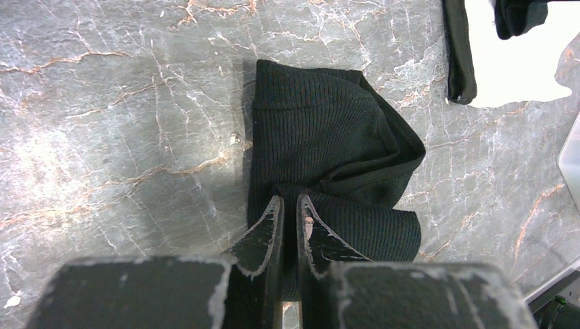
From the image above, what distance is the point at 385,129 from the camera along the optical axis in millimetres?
177

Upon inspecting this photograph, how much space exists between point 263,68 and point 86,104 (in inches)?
2.99

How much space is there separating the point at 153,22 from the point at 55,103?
49 millimetres

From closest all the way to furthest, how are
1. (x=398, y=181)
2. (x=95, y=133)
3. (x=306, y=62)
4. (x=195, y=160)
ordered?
(x=95, y=133) → (x=195, y=160) → (x=306, y=62) → (x=398, y=181)

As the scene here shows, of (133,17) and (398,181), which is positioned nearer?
(133,17)

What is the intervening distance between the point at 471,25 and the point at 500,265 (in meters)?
0.236

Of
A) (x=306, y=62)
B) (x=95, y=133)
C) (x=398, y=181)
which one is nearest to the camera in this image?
(x=95, y=133)

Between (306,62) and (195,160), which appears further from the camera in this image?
(306,62)

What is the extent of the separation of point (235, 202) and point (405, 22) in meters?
0.158

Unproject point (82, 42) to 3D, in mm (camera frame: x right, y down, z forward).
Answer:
(-81, -47, 112)

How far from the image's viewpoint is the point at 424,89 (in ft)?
0.687

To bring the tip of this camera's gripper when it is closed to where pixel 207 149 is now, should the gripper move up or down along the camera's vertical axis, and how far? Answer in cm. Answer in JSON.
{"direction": "up", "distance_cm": 2.6}

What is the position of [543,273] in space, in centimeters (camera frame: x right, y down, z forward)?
(30.2, 13.1, 35.5)

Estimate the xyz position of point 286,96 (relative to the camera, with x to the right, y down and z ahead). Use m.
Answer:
(-0.004, -0.033, 0.144)

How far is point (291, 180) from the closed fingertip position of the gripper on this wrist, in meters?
0.011

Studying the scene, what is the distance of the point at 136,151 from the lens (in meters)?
0.126

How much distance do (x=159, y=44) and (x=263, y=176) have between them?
0.074 metres

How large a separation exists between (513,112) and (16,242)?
0.358 meters

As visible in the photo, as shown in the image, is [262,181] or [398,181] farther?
[398,181]

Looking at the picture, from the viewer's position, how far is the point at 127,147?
0.124 metres

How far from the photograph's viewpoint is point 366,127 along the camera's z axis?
0.168 metres

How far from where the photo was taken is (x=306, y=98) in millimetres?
146

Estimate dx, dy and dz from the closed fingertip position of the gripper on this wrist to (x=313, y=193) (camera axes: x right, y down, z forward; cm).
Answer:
(1.1, -0.4, -0.1)

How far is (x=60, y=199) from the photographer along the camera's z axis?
115 millimetres

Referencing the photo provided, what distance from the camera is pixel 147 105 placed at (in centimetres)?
12.6

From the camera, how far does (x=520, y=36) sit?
0.252 metres

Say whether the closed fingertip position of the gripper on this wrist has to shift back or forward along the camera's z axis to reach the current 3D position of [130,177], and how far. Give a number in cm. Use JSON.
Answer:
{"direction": "back", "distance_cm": 2.3}
